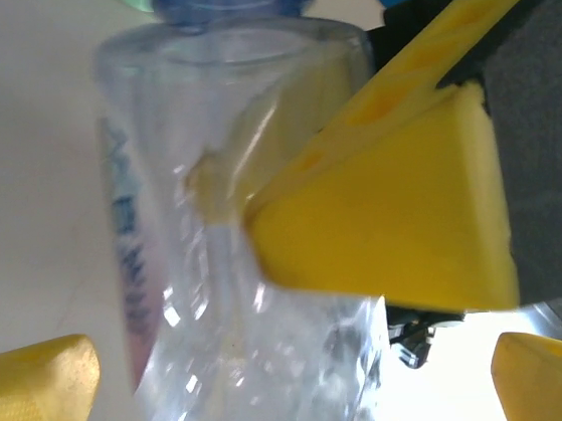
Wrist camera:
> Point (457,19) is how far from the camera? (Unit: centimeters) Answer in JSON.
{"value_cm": 7}
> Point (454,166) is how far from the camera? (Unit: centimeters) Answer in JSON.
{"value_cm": 5}
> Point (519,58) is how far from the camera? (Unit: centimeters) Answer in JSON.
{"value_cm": 5}
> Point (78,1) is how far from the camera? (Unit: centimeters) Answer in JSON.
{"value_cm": 43}
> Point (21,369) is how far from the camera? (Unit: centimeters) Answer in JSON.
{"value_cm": 8}
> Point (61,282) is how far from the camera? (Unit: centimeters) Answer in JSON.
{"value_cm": 32}
